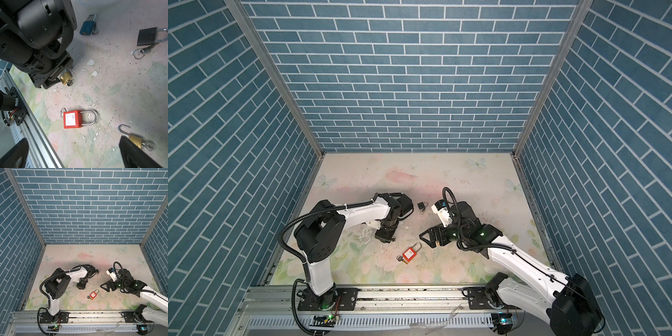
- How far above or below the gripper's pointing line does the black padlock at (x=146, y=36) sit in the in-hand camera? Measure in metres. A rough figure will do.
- Nudge it 0.09 m up.
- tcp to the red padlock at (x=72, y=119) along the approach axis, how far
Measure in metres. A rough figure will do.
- Approximately 0.11 m.
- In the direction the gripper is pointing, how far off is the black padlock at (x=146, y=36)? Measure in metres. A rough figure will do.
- Roughly 0.15 m.
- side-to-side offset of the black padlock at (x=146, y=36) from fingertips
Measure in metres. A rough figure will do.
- About 0.15 m to the right.
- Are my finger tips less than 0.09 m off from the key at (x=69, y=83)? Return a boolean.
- False
